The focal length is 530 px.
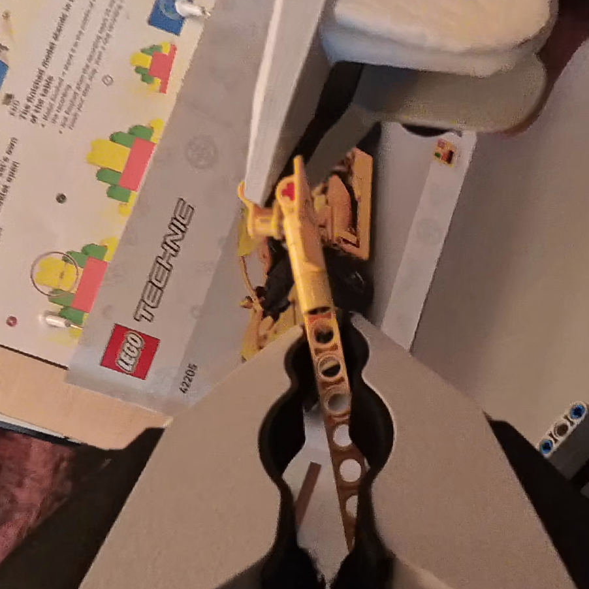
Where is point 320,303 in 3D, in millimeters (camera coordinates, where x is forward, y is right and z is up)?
(123, 7, -3)

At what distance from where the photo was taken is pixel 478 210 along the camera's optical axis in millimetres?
349

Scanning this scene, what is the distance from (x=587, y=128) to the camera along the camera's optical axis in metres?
0.29

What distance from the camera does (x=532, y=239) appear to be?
0.29 metres

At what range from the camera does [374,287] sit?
0.35 m

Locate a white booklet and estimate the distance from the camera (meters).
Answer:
(175,262), 0.314 meters

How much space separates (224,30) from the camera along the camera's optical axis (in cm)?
34.6

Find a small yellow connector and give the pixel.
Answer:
(265,218)

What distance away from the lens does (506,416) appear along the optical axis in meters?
0.25

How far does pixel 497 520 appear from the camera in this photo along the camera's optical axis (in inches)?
2.78

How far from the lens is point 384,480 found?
79 millimetres
